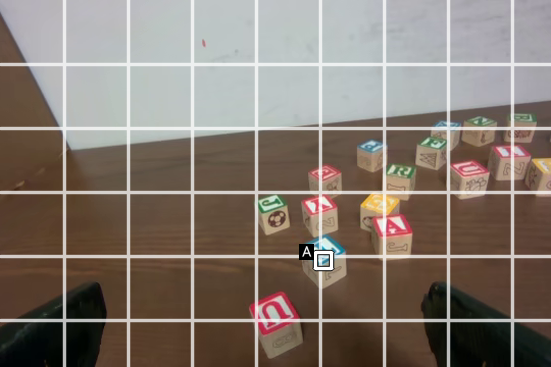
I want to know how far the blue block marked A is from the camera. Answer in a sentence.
It's roughly 28.4cm from the lens.
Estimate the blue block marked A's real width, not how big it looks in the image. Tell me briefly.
Roughly 4.3cm.
